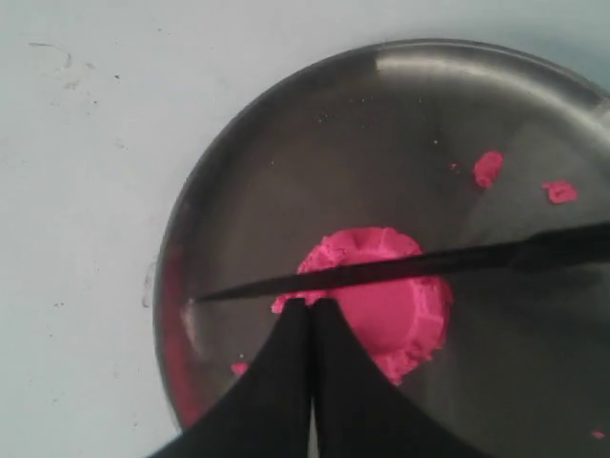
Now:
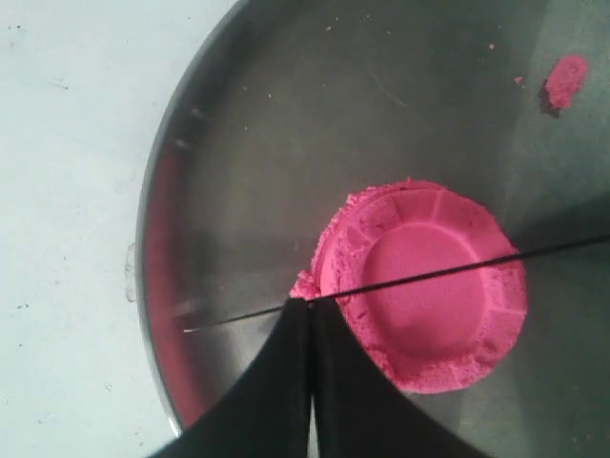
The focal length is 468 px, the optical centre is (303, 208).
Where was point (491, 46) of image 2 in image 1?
[435, 141]
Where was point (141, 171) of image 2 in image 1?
[168, 208]
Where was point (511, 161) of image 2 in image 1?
[446, 222]
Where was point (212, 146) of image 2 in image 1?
[224, 192]
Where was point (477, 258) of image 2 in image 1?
[409, 277]
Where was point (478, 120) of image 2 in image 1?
[423, 191]
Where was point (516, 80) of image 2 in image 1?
[452, 166]
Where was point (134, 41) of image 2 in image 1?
[177, 117]
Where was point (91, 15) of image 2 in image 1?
[148, 97]
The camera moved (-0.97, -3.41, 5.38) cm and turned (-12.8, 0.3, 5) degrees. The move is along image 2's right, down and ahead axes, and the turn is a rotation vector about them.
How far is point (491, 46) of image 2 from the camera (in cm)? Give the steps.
In image 1: (435, 141)
Lens distortion: small
Corrected for the turn = (435, 141) rotated by (12.8, -0.3, -5) degrees = (429, 17)
Disparity in x = 429 - 491 = -62 px
Pixels from centre = 429 - 303 = 126 px
Depth = (focal length * move right - pixels from centre * move ahead) / disparity = (468 * (-0.97) - 126 * 5.38) / (-62) = (-453.96 - 677.88) / (-62) = -1131.84 / (-62) = 18.3 cm
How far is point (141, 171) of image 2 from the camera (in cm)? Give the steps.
In image 1: (168, 208)
Lens distortion: small
Corrected for the turn = (168, 208) rotated by (12.8, -0.3, -5) degrees = (158, 114)
Disparity in y = 114 - 171 = -57 px
Pixels from centre = 114 - 208 = -94 px
Depth = (focal length * move down - pixels from centre * move ahead) / disparity = (468 * (-3.41) - (-94) * 5.38) / (-57) = (-1595.88 - (-505.72)) / (-57) = -1090.16 / (-57) = 19.1 cm
